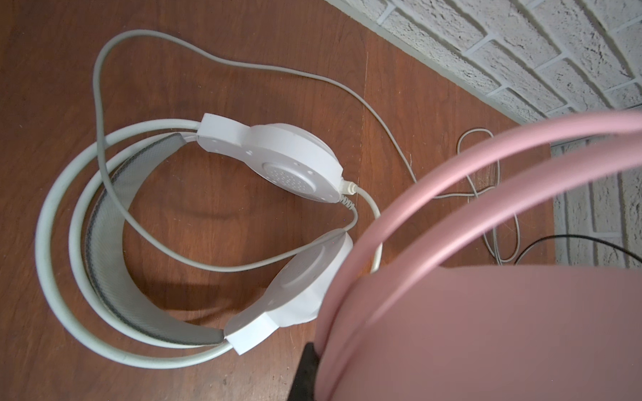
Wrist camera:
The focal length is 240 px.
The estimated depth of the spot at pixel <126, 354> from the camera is 164 mm.
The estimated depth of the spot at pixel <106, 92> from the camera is 215 mm.
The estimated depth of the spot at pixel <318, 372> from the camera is 68 mm.
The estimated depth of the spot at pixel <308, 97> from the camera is 307 mm.
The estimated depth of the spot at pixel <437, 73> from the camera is 439 mm.
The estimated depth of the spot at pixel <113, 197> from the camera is 165 mm.
